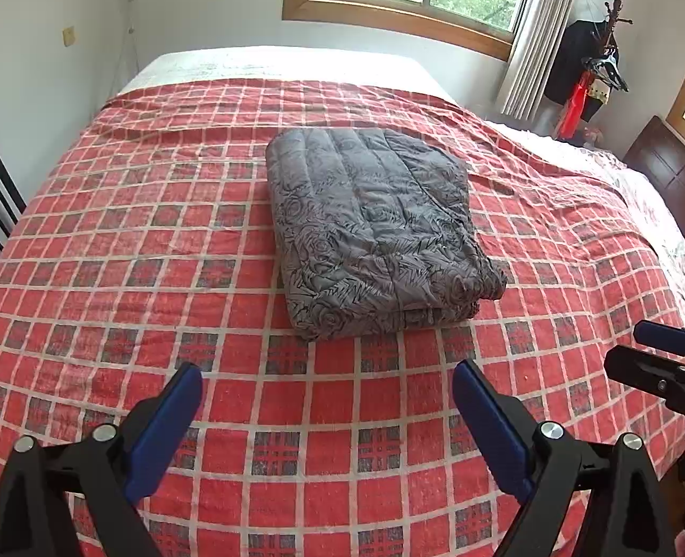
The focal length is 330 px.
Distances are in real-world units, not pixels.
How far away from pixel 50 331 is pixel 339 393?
362mm

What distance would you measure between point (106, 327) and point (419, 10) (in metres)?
2.075

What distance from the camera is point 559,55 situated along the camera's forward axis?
138.9cm

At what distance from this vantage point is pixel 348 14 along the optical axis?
4.552 ft

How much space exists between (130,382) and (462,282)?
1.121ft

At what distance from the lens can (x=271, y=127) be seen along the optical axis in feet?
1.857

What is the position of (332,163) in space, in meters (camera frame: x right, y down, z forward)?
(-0.010, -0.129, 0.358)

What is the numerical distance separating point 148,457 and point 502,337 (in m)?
0.373

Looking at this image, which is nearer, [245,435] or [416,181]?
[245,435]

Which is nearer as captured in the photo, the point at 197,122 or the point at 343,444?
the point at 343,444

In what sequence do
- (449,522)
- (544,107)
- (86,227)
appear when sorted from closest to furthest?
(449,522) < (86,227) < (544,107)

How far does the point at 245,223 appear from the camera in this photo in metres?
0.423

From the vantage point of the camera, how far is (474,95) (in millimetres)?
1794

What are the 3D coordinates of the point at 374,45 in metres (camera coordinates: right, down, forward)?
(0.199, -1.322, 1.537)

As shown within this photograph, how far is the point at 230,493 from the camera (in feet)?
0.718

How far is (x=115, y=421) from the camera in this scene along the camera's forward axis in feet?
0.820

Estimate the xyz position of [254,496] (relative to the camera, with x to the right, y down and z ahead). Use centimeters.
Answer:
(-7.0, 18.0, 22.2)

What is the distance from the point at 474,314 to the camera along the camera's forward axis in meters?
0.353

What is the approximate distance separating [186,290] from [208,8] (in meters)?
1.769

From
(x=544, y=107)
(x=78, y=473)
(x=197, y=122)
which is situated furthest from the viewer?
(x=544, y=107)

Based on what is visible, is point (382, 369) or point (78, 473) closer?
point (78, 473)

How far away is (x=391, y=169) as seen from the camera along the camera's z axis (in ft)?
1.170

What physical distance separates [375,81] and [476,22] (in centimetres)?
140.3
